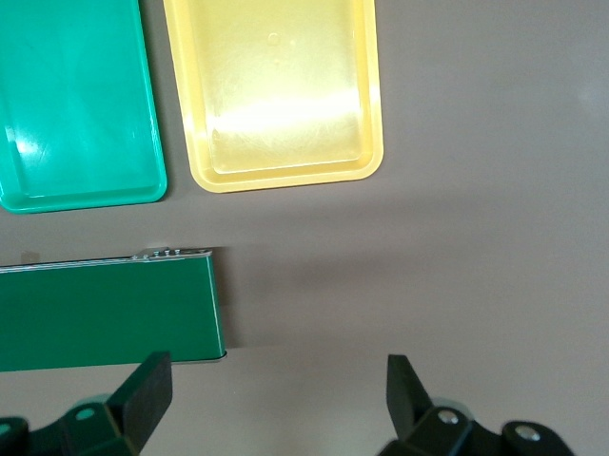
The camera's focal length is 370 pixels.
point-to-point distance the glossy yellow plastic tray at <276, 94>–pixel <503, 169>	33.9 centimetres
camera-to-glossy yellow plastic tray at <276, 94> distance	50.9 centimetres
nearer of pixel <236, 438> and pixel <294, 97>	Pixel <294, 97>
